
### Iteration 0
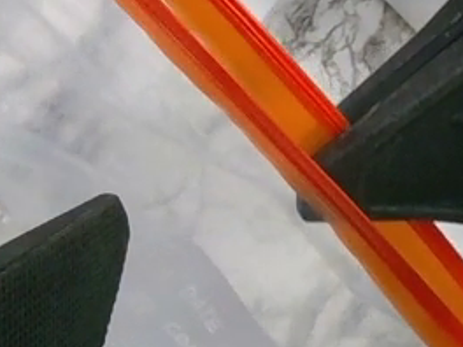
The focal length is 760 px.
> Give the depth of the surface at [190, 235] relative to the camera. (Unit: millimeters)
Approximately 398mm
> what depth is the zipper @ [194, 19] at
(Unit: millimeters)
Approximately 147mm
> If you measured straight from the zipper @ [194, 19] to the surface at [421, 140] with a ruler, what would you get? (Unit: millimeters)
Approximately 51mm

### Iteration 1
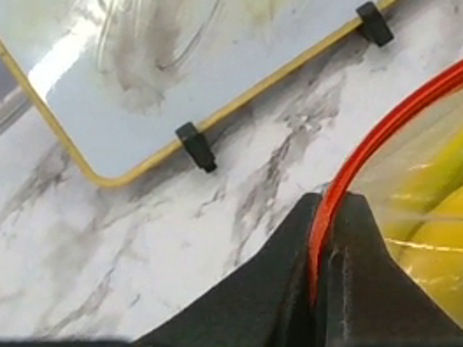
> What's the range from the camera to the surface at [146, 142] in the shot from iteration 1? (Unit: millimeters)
Approximately 530mm
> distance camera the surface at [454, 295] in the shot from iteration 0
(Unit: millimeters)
Approximately 171mm
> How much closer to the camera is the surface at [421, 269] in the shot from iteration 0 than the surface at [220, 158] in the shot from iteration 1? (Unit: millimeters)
372mm
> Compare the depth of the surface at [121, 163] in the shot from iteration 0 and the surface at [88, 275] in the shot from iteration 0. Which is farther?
The surface at [121, 163] in the shot from iteration 0
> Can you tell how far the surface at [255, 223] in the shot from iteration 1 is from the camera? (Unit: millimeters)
Approximately 496mm
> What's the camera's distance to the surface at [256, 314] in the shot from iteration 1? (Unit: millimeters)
Approximately 89mm
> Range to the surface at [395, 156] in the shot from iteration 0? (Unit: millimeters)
Approximately 152mm
